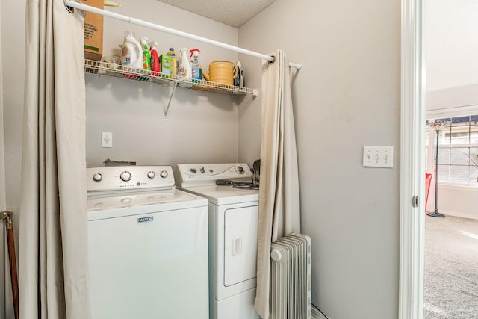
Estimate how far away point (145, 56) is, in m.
1.748
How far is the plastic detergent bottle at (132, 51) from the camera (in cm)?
167.5
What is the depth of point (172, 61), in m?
1.891
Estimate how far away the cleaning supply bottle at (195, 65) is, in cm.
206.1
